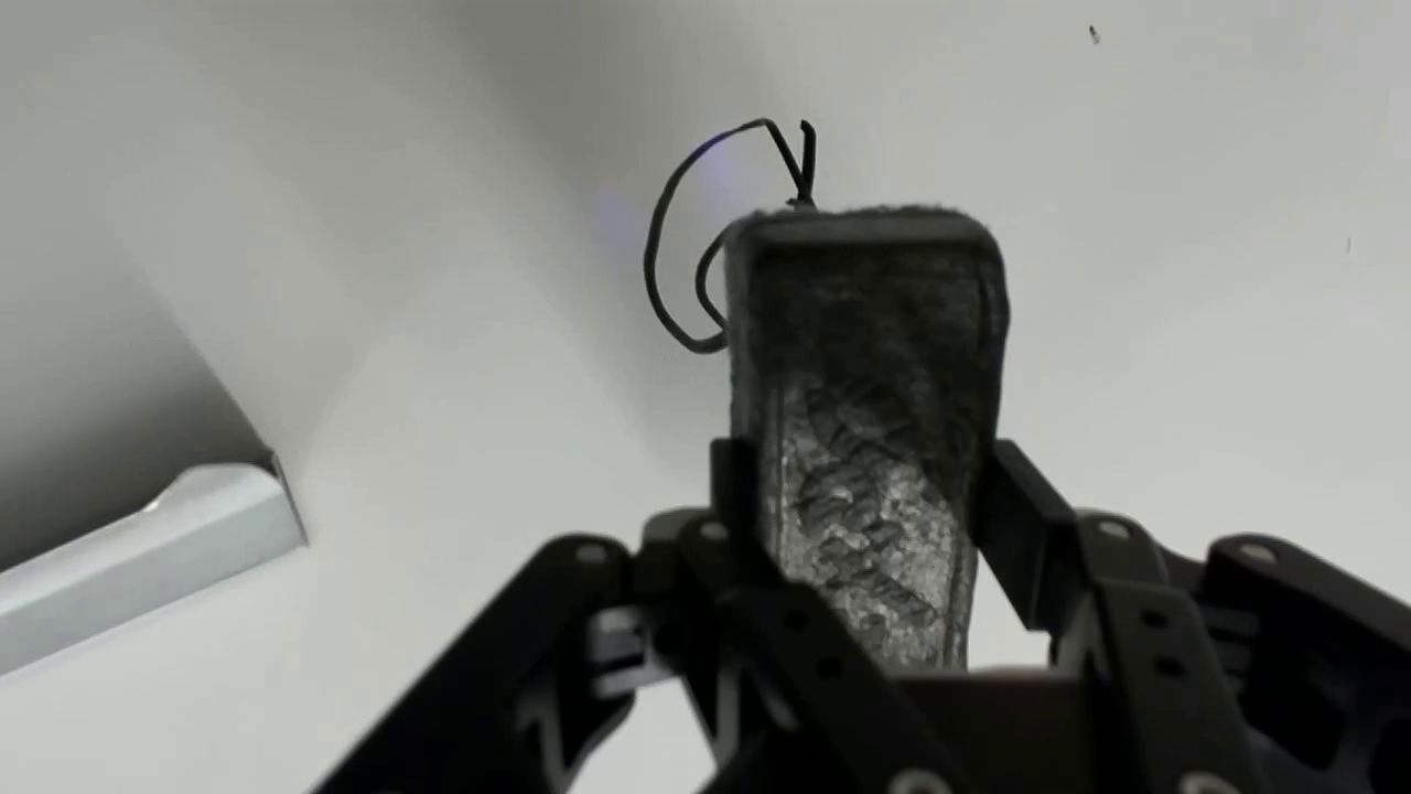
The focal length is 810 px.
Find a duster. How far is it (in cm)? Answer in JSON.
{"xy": [865, 424], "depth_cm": 14.8}
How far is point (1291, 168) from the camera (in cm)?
27.5
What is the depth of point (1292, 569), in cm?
11.4
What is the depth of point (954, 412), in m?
0.149
